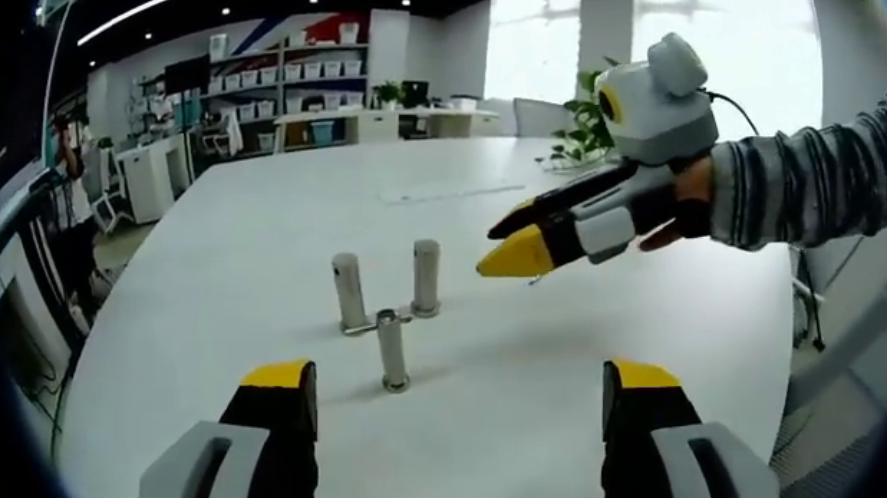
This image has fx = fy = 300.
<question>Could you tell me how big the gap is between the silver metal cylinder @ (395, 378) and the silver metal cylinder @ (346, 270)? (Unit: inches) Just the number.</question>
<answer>2.1</answer>
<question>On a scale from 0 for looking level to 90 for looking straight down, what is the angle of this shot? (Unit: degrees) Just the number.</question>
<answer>29</answer>
